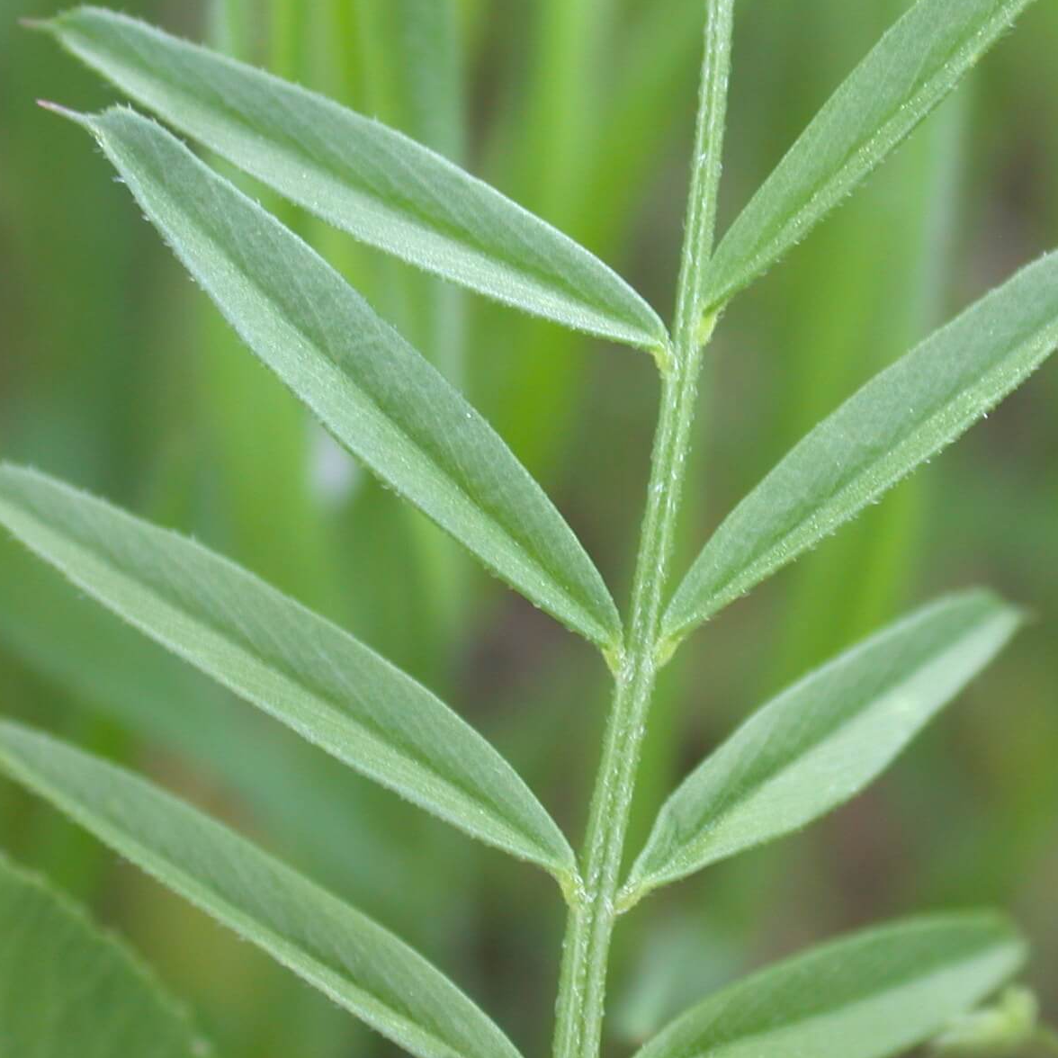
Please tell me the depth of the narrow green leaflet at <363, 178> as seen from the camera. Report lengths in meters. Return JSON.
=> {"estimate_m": 0.090}
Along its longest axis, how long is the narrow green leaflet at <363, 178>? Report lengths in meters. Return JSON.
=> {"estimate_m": 0.021}
